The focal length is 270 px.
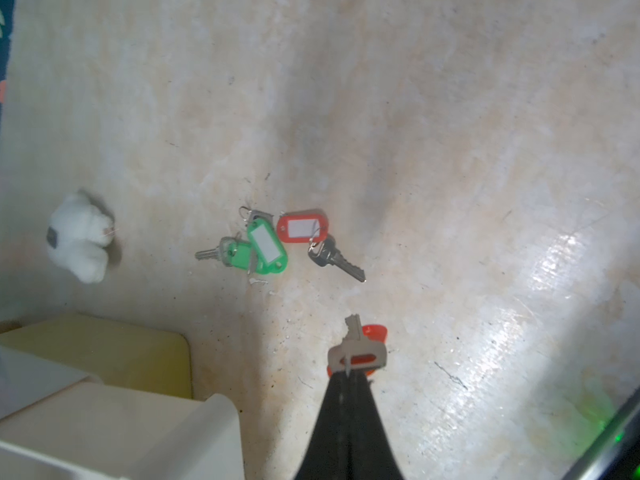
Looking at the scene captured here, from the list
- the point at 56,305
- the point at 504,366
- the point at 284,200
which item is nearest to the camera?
the point at 504,366

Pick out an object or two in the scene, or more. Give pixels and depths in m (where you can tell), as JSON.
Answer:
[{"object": "white plush toy", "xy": [81, 245], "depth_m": 0.292}, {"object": "silver metal key", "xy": [353, 345]}, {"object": "red oval plastic tag", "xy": [373, 332]}, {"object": "beige marbled worktop", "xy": [485, 166], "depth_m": 0.172}]

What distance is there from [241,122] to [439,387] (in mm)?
261

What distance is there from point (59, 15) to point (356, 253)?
1.400 ft

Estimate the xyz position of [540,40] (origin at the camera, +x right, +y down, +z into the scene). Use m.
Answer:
(0.136, -0.115, 0.153)

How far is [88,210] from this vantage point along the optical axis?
303 mm

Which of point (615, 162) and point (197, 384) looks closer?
point (615, 162)

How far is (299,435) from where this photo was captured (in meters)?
0.25

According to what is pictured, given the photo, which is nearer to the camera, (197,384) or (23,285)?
(197,384)

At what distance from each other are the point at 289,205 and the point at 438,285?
133mm

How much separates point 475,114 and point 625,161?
0.288 feet

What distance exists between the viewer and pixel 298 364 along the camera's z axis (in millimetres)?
245

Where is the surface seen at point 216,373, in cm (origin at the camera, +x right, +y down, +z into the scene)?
(-10.4, 12.7, 28.6)

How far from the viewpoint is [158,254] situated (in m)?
0.30

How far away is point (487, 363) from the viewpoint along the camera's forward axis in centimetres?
18.3

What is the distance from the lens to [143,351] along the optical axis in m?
0.26

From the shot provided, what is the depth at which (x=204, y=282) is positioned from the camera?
0.28 metres

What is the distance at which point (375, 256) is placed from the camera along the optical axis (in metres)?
0.21
